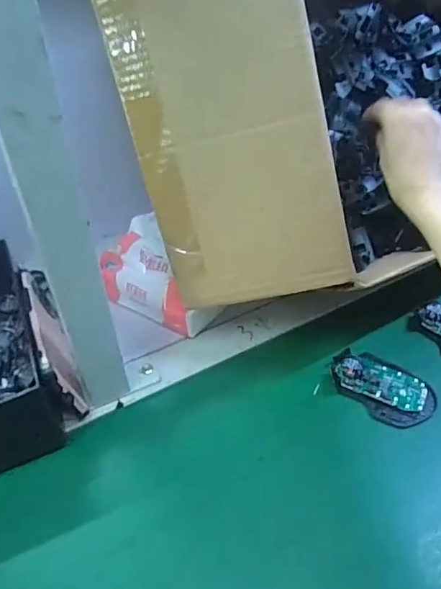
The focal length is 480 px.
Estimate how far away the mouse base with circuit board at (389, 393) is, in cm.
53.0
